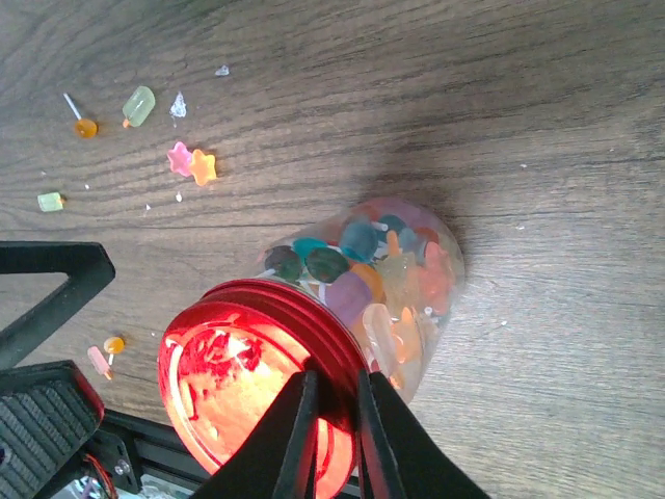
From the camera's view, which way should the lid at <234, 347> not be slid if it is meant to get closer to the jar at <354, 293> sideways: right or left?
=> left
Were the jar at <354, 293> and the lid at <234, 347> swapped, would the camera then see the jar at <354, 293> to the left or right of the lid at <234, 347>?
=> left
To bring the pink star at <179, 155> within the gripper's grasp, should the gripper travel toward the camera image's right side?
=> no
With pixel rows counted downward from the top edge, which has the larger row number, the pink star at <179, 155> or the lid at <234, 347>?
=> the lid
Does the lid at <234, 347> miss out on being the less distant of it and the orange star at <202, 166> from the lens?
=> no
